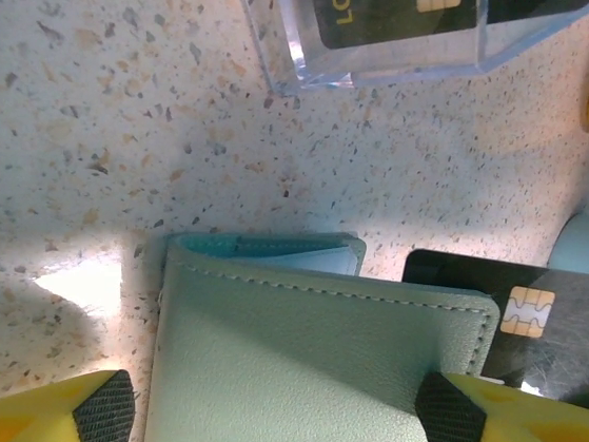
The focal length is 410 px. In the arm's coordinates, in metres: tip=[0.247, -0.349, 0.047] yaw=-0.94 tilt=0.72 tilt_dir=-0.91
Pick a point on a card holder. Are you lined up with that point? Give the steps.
Card holder: pixel (294, 380)
Going straight down, the gripper lands at: (276, 391)
Gap right in the image ≈ 0.004 m
Gap up in the image ≈ 0.002 m
Image right, in the arm's axes = (cos(yaw), sin(yaw)) = (cos(-0.94), sin(-0.94)) = (0.590, -0.808)
Image up, in the arm's axes = (-sin(yaw), cos(yaw)) = (0.808, 0.590)
Move = gap right · image right + gap up · image up = 0.004 · (0.590, -0.808) + 0.002 · (0.808, 0.590) = (0.004, -0.002) m
Goal = tip + move = (0.247, -0.349) + (0.004, -0.002) = (0.251, -0.351) m
Length of the move = √(0.004² + (-0.002)²) = 0.004 m
Lined up (within 0.02 m)? 0.004 < 0.02, so yes
